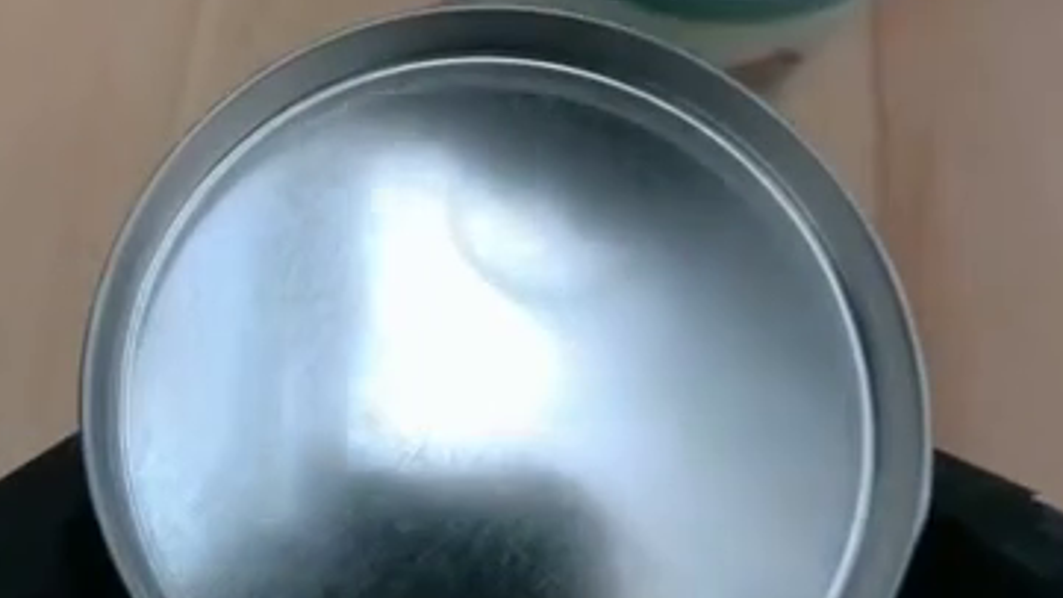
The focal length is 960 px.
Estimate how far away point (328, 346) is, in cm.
7.9
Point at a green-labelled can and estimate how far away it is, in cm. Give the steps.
Pixel: (499, 425)
Opposite edges: (83, 393), (923, 393)
Apparent span = 923 - 83 = 840 px
Physical span ≈ 6.7 cm
Depth = focal length * physical span / apparent span = 960 * 6.7 / 840 = 7.7 cm
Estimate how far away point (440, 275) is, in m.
0.081
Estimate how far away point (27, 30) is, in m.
0.195
